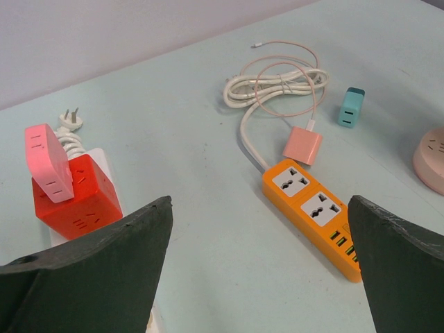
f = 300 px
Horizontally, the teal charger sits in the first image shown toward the right.
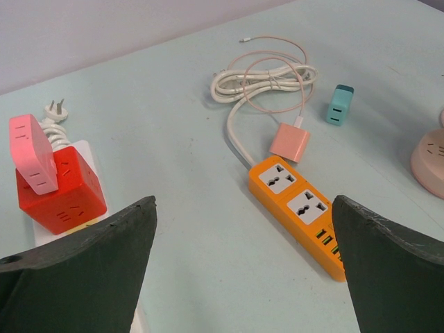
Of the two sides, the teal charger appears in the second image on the right.
